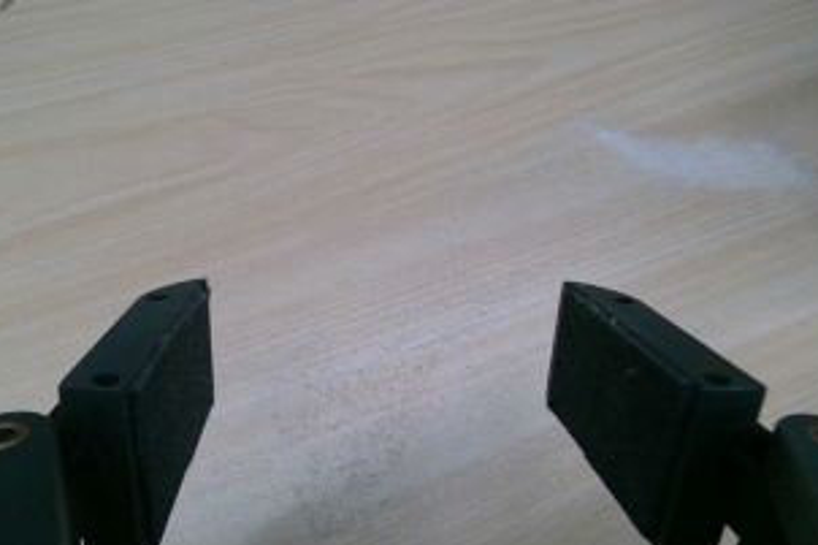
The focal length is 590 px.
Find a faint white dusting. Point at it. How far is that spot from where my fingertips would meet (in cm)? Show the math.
Where the fingertips would meet: pixel (399, 336), depth ≈ 11.2 cm
Faint white dusting: pixel (716, 164), depth ≈ 19.0 cm
Ahead = object depth − fingertip depth = 19.0 − 11.2 = 7.8 cm
Right of the fingertips ≈ 11.0 cm
Down from the fingertips ≈ -5.5 cm
Distance = √(ahead² + right² + down²) = √(7.8² + 11.0² + (-5.5)²) = 14.6 cm
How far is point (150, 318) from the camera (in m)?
0.092
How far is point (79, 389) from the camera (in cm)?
7.3
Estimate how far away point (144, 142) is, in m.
0.204
